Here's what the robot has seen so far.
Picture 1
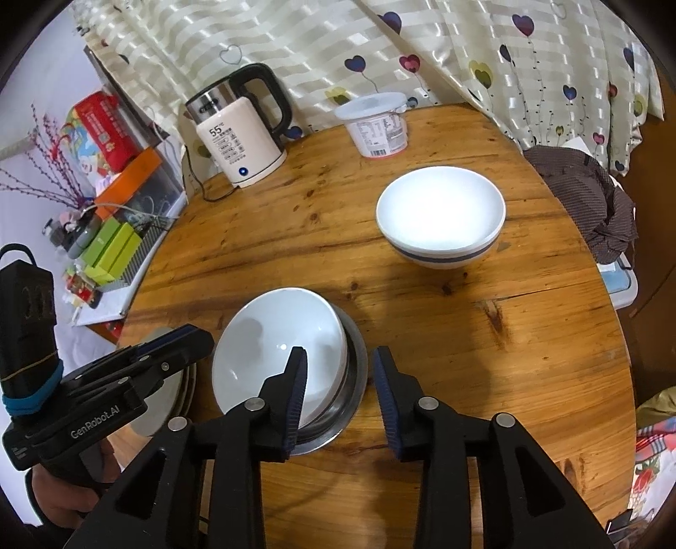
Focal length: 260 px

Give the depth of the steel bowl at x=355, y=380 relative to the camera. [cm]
Approx. 16.1 centimeters.

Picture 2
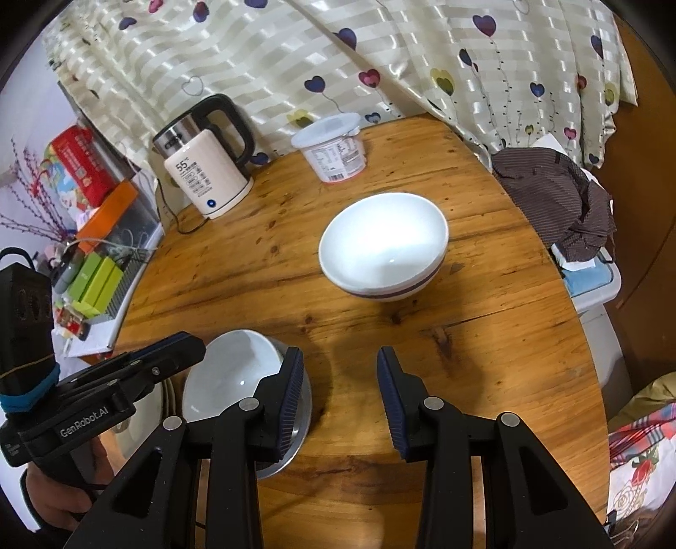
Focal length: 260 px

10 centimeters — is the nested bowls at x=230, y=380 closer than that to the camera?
No.

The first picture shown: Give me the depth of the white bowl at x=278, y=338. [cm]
Approx. 18.2 centimeters.

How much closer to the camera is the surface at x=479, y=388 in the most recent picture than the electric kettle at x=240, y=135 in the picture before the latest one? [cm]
25.2 centimeters.

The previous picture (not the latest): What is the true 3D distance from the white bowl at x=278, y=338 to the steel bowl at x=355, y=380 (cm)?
Approx. 6.3 centimeters.

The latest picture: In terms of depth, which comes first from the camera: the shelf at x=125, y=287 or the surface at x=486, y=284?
The surface at x=486, y=284.

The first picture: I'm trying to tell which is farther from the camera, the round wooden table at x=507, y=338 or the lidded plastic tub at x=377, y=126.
The lidded plastic tub.

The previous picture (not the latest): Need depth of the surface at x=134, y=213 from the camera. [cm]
Approx. 57.7 centimeters.

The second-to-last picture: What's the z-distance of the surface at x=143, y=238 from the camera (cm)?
Approx. 54.9 centimeters.

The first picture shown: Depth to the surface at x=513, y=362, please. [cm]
Approx. 16.1 centimeters.

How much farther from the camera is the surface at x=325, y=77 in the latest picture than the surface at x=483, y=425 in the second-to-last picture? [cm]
38.0 centimeters.

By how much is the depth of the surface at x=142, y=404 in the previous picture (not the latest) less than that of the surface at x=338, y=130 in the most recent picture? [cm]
23.4 centimeters.

